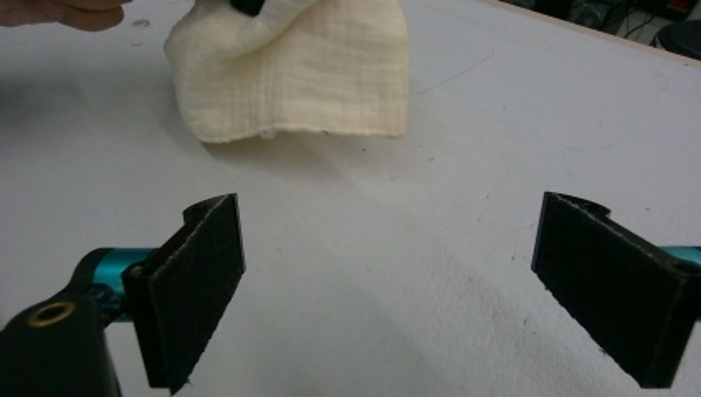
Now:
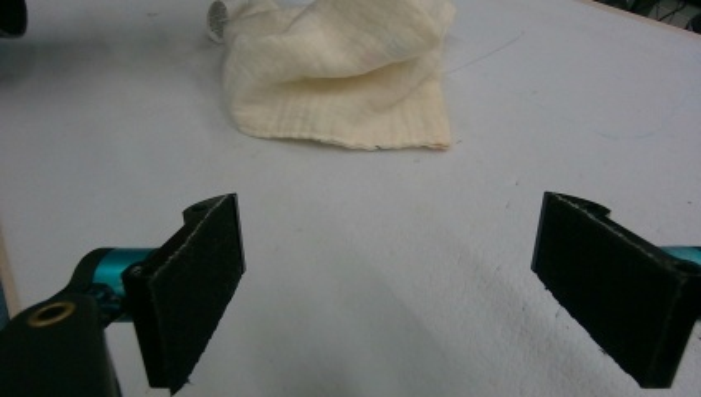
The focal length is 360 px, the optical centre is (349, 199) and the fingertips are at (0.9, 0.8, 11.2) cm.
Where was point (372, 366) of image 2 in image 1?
[355, 375]
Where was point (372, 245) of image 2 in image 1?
[349, 261]
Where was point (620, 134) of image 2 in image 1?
[584, 146]
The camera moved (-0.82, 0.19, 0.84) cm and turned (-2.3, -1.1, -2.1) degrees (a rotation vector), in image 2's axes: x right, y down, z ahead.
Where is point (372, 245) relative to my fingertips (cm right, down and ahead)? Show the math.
In image 1: (349, 261)
Lens distortion: small
Corrected for the turn = (349, 261) rotated by (2.3, 1.1, 2.1) degrees = (354, 246)
Parallax in x = 354 - 372 = -18 px
Pixels from centre = 354 - 349 = 5 px
Depth = (focal length × move right - pixels from centre × move ahead) / parallax = (360 × (-0.82) - 5 × 0.84) / (-18) = (-295.2 - 4.2) / (-18) = -299.4 / (-18) = 16.6 cm
Right of the camera = (x - centre x) × depth / focal length = (372 - 349) × 16.6 / 360 = 1.1 cm
Down from the camera = (y - centre y) × depth / focal length = (245 - 199) × 16.6 / 360 = 2.1 cm
Offset = (right, down, depth) - fingertips = (1.1, 2.1, 16.6) - (0.9, 0.8, 11.2) = (0.2, 1.3, 5.4) cm
Between the fingers? no
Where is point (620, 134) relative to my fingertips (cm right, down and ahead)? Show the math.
In image 1: (584, 146)
Lens distortion: small
Corrected for the turn = (584, 146) rotated by (2.3, 1.1, 2.1) degrees = (598, 139)
Parallax in x = 598 - 620 = -22 px
Pixels from centre = 598 - 349 = 249 px
Depth = (focal length × move right - pixels from centre × move ahead) / parallax = (360 × (-0.82) - 249 × 0.84) / (-22) = (-295.2 - 209.16) / (-22) = -504.36 / (-22) = 22.9 cm
Right of the camera ≈ 17.5 cm
Down from the camera ≈ -4.2 cm
Offset = (right, down, depth) - fingertips = (17.5, -4.2, 22.9) - (0.9, 0.8, 11.2) = (16.6, -5.0, 11.7) cm
Between the fingers? no
